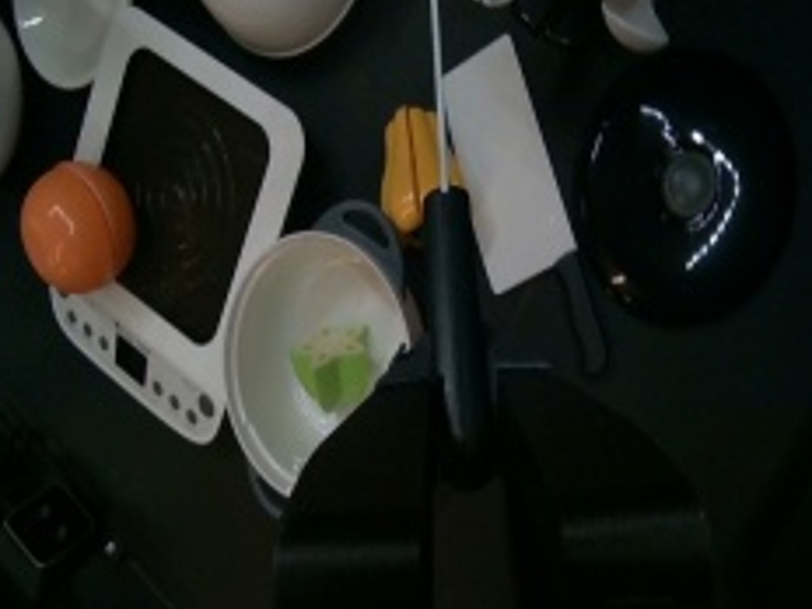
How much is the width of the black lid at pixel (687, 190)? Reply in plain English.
Close to 10.6cm.
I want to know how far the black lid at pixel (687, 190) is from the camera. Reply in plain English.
About 27.7cm.
